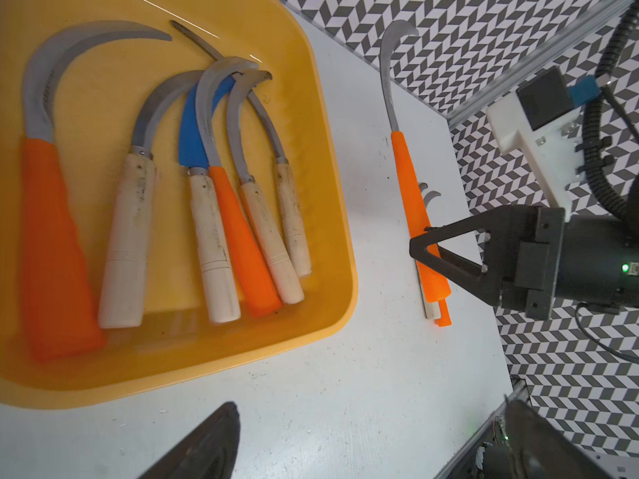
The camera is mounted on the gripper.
**Does this frame include the yellow storage box?**
yes

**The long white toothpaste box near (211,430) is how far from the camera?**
long white toothpaste box not visible

